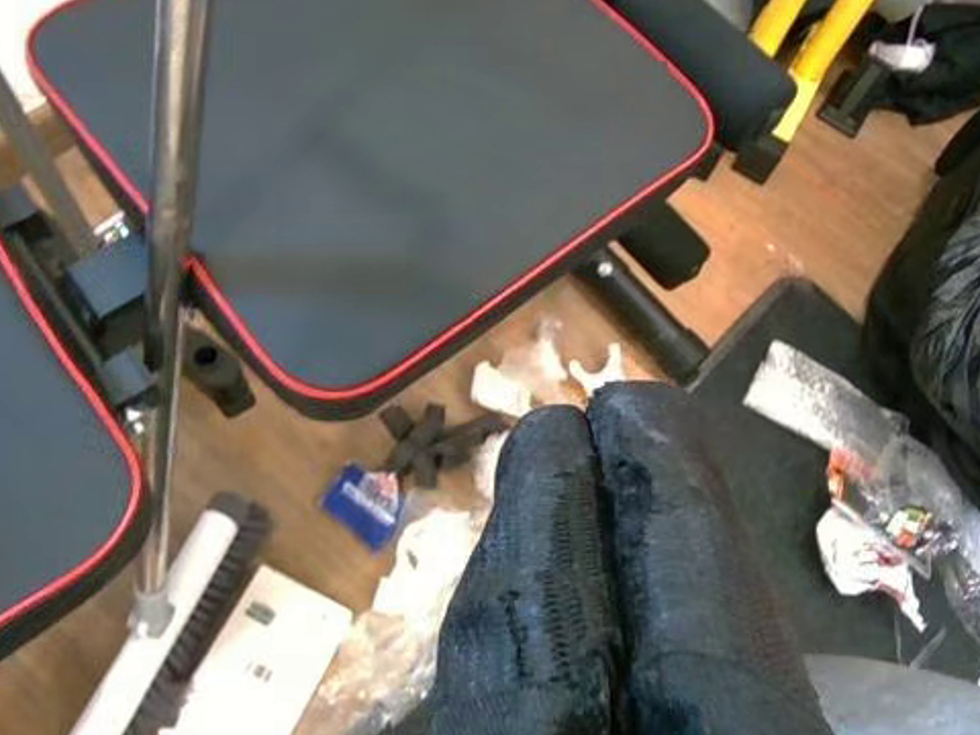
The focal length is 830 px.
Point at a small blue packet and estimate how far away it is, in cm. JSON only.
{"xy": [372, 499], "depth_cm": 71.6}
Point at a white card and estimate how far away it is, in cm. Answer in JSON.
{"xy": [262, 668], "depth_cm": 64.9}
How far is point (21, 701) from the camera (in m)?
0.616
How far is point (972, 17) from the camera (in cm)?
114.8
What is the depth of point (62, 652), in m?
0.636
